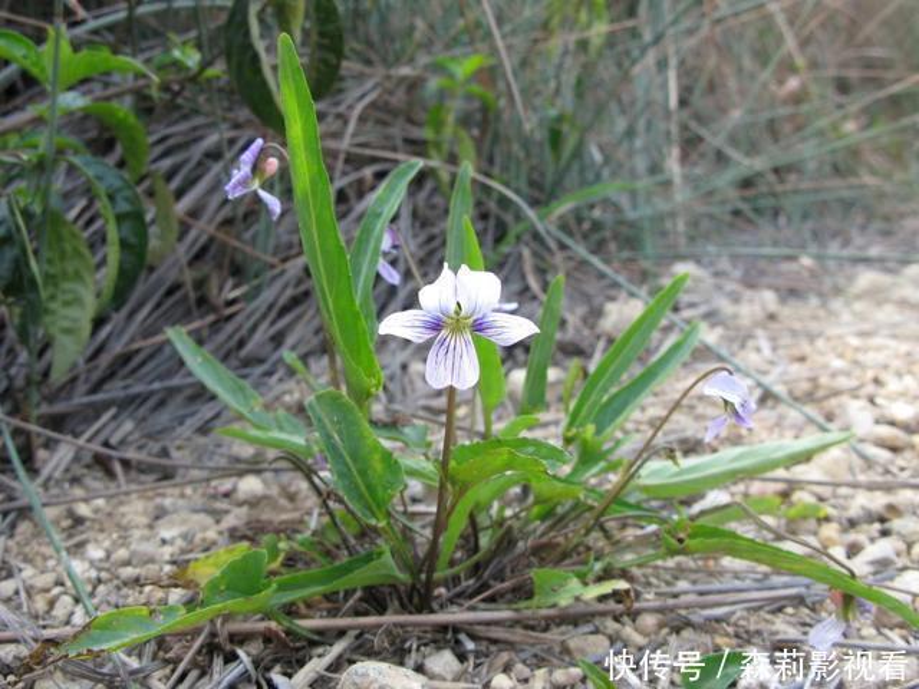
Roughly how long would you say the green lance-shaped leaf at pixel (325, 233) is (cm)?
5.3 cm
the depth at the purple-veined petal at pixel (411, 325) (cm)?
19.4 cm
